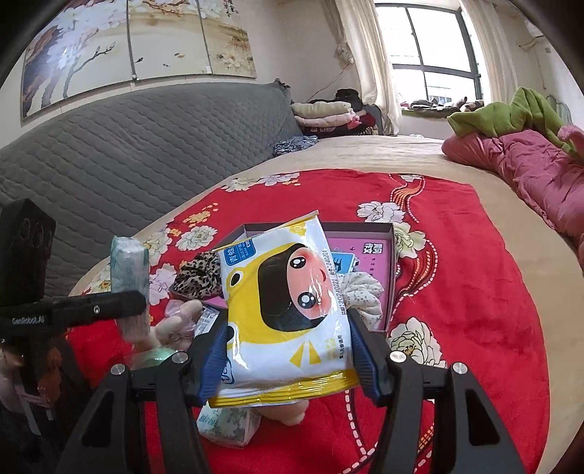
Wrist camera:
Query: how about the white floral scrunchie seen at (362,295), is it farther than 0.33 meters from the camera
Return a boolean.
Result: False
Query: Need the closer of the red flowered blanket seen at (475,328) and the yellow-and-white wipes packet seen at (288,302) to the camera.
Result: The yellow-and-white wipes packet, it seems.
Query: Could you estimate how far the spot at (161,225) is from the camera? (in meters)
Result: About 0.638 meters.
